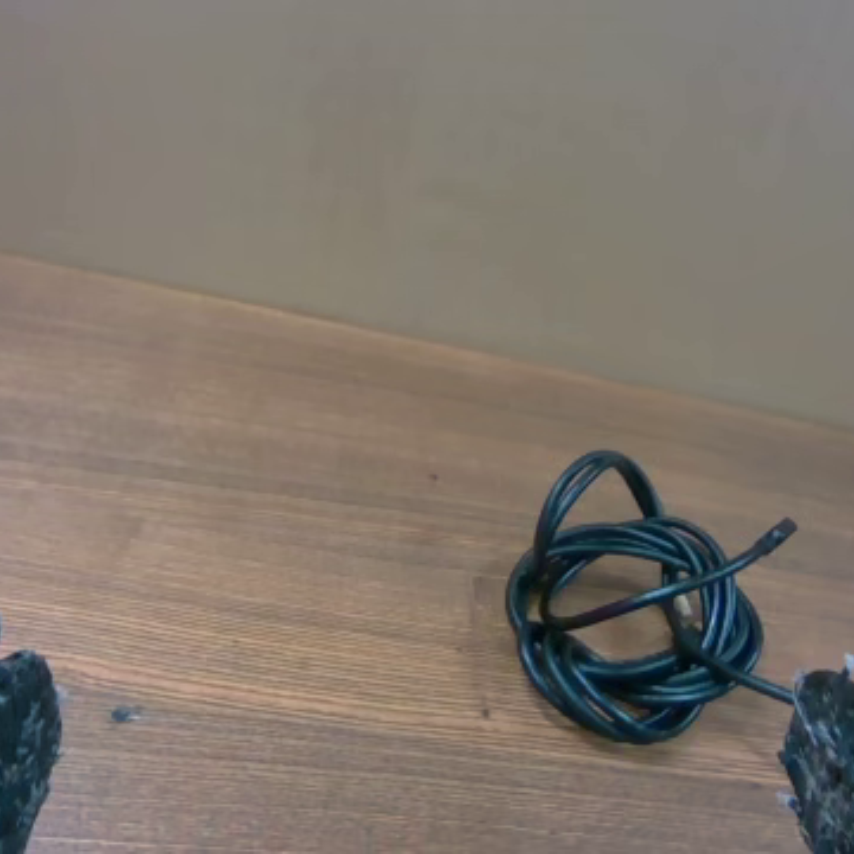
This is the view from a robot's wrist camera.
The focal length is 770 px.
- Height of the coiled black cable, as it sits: 2.0 inches
